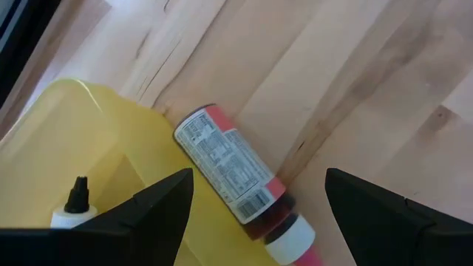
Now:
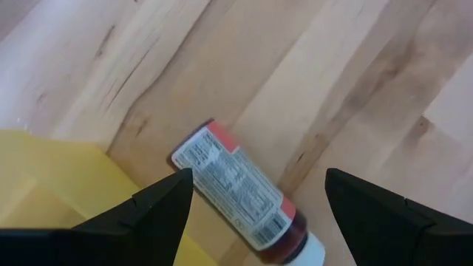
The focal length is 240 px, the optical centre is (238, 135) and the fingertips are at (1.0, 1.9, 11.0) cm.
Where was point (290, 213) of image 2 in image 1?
[277, 192]
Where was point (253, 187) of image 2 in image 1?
[240, 164]
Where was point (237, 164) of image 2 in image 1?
[228, 143]
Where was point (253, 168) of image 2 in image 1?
[243, 148]
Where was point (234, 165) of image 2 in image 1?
[224, 144]
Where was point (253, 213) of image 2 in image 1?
[237, 187]
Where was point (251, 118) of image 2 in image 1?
[255, 107]
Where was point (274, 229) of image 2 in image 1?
[256, 204]
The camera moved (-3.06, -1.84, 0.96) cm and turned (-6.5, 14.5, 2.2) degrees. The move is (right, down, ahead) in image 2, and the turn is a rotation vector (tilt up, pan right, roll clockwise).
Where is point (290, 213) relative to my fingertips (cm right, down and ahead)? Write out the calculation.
Match in image 1: (277, 192)
Lens distortion: small
Corrected for the turn = (277, 192) rotated by (6.5, -14.5, -2.2) degrees = (217, 163)
Shift in x = 217 − 290 = -73 px
Pixels from centre = 217 − 238 = -21 px
Depth = (focal length × move right − pixels from centre × move ahead) / shift = (240 × (-3.06) − (-21) × 0.96) / (-73) = (-734.4 − (-20.16)) / (-73) = -714.24 / (-73) = 9.8 cm
Right of the camera = (x − centre x) × depth / focal length = (290 − 238) × 9.8 / 240 = 2.1 cm
Down from the camera = (y − centre y) × depth / focal length = (213 − 135) × 9.8 / 240 = 3.2 cm
Offset = (right, down, depth) − fingertips = (2.1, 3.2, 9.8) − (1.0, 1.9, 11.0) = (1.1, 1.3, -1.2) cm
Is that point where the fingertips would close? yes
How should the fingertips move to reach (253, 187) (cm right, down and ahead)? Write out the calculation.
Match in image 1: (240, 164)
Lens distortion: small
Corrected for the turn = (240, 164) rotated by (6.5, -14.5, -2.2) degrees = (179, 138)
Shift in x = 179 − 253 = -74 px
Pixels from centre = 179 − 238 = -59 px
Depth = (focal length × move right − pixels from centre × move ahead) / shift = (240 × (-3.06) − (-59) × 0.96) / (-74) = (-734.4 − (-56.64)) / (-74) = -677.76 / (-74) = 9.2 cm
Right of the camera = (x − centre x) × depth / focal length = (253 − 238) × 9.2 / 240 = 0.6 cm
Down from the camera = (y − centre y) × depth / focal length = (187 − 135) × 9.2 / 240 = 2.0 cm
Offset = (right, down, depth) − fingertips = (0.6, 2.0, 9.2) − (1.0, 1.9, 11.0) = (-0.4, 0.1, -1.8) cm
Is that point where the fingertips would close? yes
